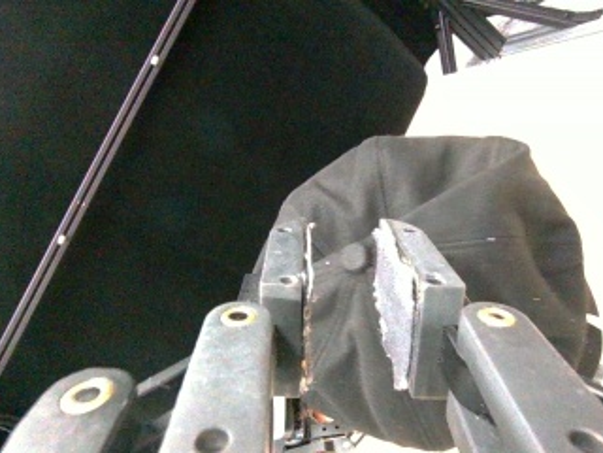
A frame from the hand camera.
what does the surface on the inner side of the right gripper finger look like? pale, rough and ragged-edged
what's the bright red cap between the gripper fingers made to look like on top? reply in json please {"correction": "the cap isn't bright red, it's dark grey", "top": "a round button where the seams meet"}
What is the distance between the camera and the spot at (x=253, y=133)? 128.3 cm
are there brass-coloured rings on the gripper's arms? yes, there are
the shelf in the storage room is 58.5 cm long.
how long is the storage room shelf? the storage room shelf is 58.5 cm long.
Do you think the spot at (x=294, y=48) or the cap seen at (x=475, y=234) is closer to the camera? The cap seen at (x=475, y=234)
I'd like to know which is nearer the camera: the spot at (x=174, y=306) or the spot at (x=70, y=161). The spot at (x=70, y=161)
What's the depth to the spot at (x=521, y=184)? 23.6 cm
